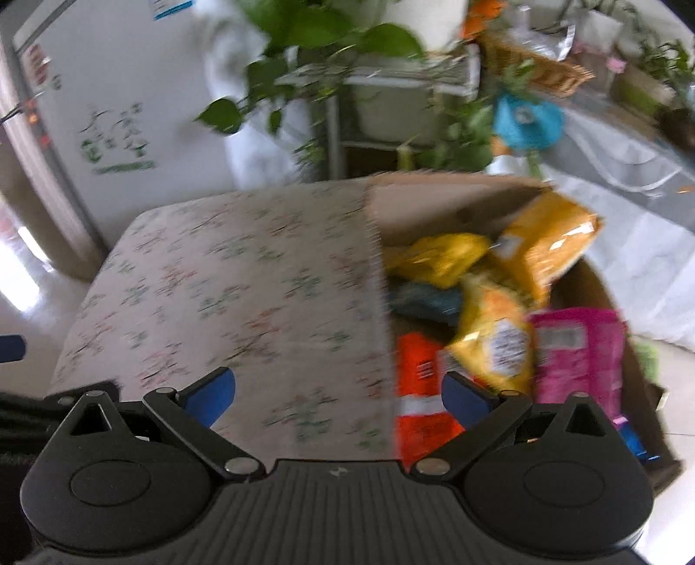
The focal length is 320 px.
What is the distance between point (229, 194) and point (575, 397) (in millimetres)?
462

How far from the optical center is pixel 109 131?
388 millimetres

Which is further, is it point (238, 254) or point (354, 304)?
point (238, 254)

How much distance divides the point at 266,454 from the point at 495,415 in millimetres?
184

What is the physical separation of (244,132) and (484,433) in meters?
0.46

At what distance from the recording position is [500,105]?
13.22 inches

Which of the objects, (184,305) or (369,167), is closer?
(184,305)

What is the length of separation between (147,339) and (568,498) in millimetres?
330

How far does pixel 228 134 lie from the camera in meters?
0.31

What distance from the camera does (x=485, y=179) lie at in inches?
10.13

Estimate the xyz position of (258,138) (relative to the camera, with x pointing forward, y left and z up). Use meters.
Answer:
(0.435, 0.119, 0.237)

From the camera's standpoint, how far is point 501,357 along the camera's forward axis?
0.18m

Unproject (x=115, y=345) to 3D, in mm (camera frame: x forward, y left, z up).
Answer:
(273, 228, -51)

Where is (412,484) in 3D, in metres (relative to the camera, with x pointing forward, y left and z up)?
(0.051, -0.014, -0.034)

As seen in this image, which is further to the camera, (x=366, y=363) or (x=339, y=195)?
(x=339, y=195)

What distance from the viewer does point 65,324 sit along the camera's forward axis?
2.170 feet

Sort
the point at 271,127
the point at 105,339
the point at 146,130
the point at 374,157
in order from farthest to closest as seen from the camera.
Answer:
1. the point at 374,157
2. the point at 271,127
3. the point at 146,130
4. the point at 105,339

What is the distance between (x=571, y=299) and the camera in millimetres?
245

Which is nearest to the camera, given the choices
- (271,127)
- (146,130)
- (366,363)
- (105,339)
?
(366,363)

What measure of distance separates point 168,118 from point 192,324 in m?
0.30

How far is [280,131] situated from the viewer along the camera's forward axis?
0.49 meters

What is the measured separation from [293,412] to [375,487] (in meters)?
0.19

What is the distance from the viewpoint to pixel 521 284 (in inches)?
8.54
